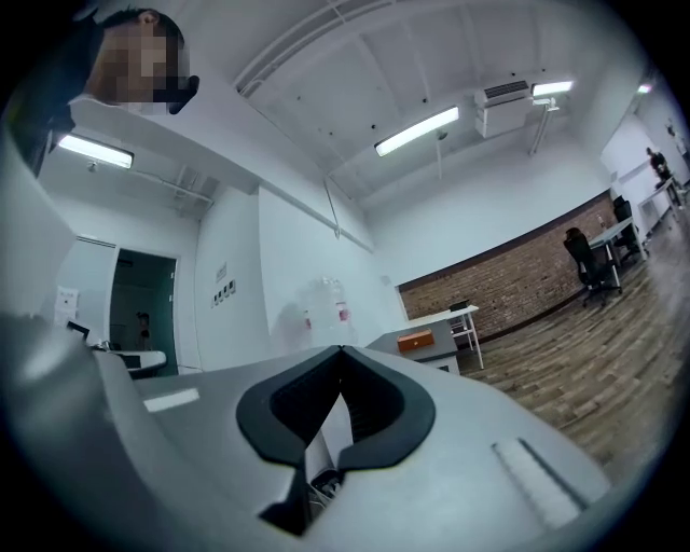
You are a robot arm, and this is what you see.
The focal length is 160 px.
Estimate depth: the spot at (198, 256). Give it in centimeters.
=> 177.5 centimeters
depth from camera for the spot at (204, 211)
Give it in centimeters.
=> 206.7 centimeters
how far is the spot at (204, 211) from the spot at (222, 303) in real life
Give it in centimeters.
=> 202.4 centimeters
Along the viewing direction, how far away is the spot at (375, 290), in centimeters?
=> 232.3 centimeters
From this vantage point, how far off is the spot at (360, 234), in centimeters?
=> 253.4 centimeters
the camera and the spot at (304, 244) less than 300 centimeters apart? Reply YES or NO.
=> YES
